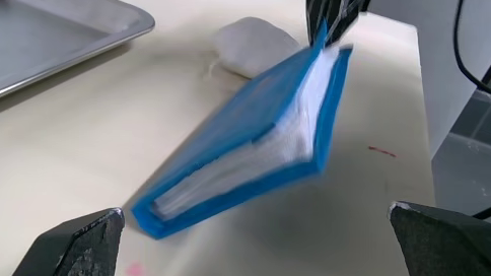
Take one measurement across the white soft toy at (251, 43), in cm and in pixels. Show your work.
True span ≈ 6.1 cm
Edge pixels: (219, 63), (278, 28)
Apparent span = sqrt((278 - 219)^2 + (63 - 28)^2) = 69 px
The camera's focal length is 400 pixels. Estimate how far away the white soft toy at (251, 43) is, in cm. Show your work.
Distance = focal length * true span / apparent span = 400 * 6.1 / 69 = 35.4 cm
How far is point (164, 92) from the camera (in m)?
0.291
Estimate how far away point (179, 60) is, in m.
0.345
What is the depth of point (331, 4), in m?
0.266
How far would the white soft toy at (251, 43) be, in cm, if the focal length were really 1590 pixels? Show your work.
Distance = focal length * true span / apparent span = 1590 * 6.1 / 69 = 140.6 cm
